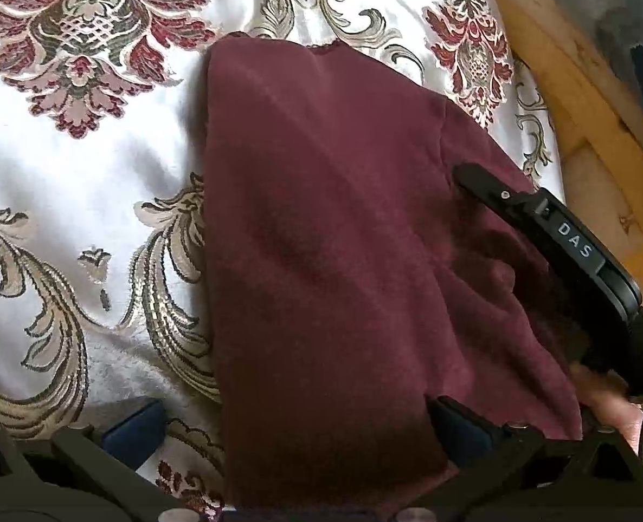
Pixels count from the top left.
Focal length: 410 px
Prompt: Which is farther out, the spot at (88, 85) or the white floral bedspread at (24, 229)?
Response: The spot at (88, 85)

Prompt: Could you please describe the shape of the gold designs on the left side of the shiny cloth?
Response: They are curling, leafy scrolls.

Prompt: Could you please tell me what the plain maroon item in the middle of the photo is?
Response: A folded piece of fabric, possibly a garment.

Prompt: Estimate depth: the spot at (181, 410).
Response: About 14.3 cm

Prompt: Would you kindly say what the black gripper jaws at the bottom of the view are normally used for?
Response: They are normally used for grasping and holding objects.

